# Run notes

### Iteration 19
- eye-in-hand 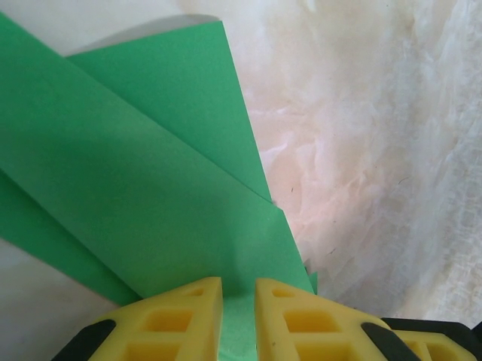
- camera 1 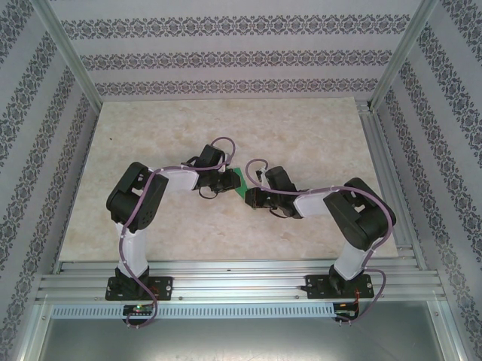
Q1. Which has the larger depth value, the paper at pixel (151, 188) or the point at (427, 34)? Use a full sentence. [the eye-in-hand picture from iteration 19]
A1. Checking the paper at pixel (151, 188) against the point at (427, 34), the farther from the camera turns out to be the point at (427, 34).

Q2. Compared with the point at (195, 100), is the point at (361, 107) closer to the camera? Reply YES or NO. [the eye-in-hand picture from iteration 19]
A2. NO.


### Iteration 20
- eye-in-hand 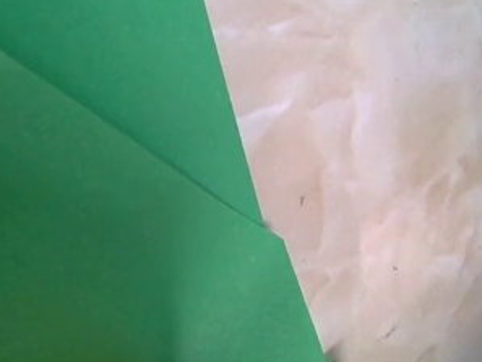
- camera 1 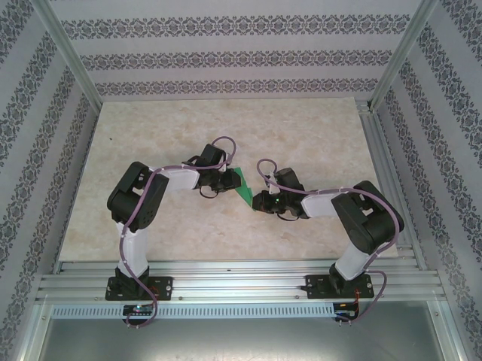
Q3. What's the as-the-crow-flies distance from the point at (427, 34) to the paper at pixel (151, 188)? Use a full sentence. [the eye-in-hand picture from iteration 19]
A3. The direct distance between the point at (427, 34) and the paper at pixel (151, 188) works out to 183mm.

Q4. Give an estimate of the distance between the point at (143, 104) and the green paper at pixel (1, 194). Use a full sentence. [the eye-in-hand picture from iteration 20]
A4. The point at (143, 104) and the green paper at pixel (1, 194) are 22mm apart.

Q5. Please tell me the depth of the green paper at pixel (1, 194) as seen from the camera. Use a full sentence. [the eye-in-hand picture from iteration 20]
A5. The distance between the lens and the green paper at pixel (1, 194) is 70mm.

